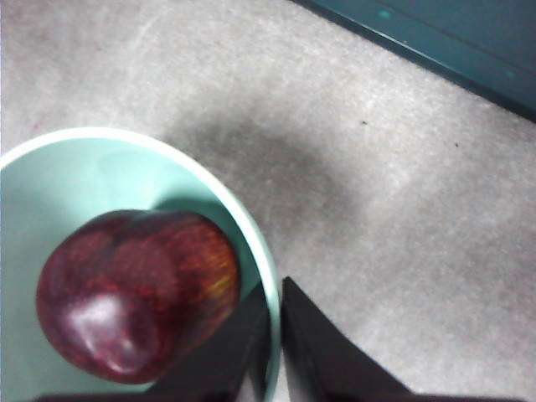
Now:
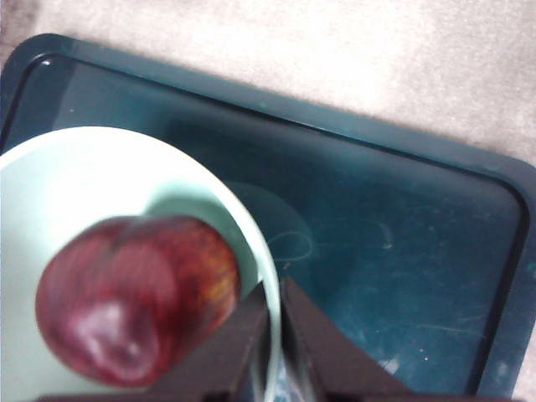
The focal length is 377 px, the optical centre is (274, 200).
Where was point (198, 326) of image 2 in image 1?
moved
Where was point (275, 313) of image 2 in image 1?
moved
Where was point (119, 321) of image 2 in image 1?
moved
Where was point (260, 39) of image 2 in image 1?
out of view
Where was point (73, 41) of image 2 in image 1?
out of view
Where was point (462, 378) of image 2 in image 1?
out of view
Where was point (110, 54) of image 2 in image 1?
out of view
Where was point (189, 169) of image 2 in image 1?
moved
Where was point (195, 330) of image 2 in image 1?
moved
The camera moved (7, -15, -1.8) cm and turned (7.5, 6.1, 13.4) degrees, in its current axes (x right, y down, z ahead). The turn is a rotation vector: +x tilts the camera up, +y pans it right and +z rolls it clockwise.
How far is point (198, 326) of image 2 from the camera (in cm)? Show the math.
Match in image 1: it moved, so can't triangulate
Estimated depth: about 11.4 cm
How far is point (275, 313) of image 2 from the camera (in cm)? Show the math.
Match in image 1: it moved, so can't triangulate
Estimated depth: about 10.0 cm
